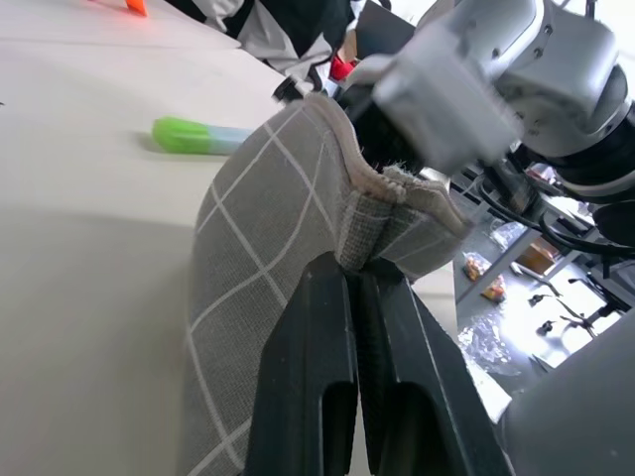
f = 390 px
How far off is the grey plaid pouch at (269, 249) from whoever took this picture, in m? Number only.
0.13
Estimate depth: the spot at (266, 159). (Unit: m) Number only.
0.15
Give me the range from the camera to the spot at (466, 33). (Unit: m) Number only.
0.16
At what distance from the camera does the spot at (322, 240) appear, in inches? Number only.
4
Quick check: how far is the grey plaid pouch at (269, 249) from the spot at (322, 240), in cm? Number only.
2
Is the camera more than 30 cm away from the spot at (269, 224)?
no
